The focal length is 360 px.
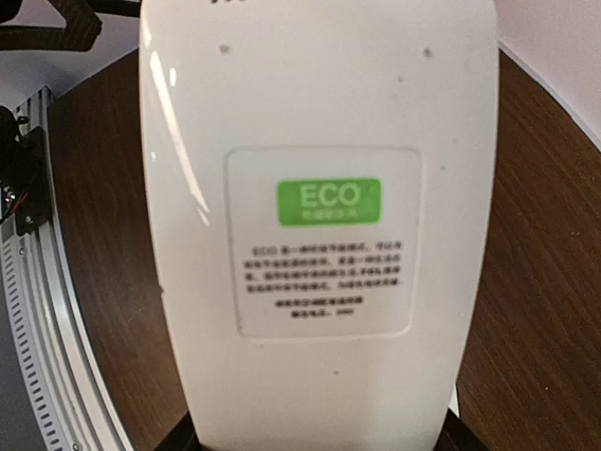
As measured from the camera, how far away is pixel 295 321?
0.183ft

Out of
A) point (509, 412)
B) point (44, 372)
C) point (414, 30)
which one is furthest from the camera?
point (44, 372)

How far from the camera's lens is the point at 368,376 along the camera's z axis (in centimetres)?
5.9

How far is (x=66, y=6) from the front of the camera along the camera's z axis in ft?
0.355

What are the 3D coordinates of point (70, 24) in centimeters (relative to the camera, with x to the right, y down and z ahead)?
(-9.9, -8.5, 11.5)

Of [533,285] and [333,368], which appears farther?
[533,285]

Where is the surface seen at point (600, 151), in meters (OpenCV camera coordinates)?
(0.428, -0.106, 0.381)

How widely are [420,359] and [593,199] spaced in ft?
1.534

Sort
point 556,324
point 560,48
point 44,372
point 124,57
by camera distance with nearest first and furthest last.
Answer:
1. point 556,324
2. point 44,372
3. point 560,48
4. point 124,57

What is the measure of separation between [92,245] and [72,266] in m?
0.040

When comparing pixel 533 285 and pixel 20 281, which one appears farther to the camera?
pixel 20 281

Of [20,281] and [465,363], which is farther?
[20,281]

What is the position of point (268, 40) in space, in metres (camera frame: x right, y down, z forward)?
(-0.005, -0.025, 0.045)

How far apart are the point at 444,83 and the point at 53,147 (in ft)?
1.998

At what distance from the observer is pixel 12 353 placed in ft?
1.153

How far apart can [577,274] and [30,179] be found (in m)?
0.744

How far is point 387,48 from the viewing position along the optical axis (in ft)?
0.147

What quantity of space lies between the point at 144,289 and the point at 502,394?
1.295 ft

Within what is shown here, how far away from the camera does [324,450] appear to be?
0.214 feet

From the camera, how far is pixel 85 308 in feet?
1.212

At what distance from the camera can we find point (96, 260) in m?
0.391

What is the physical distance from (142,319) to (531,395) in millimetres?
421

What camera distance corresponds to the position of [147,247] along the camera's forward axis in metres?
0.391
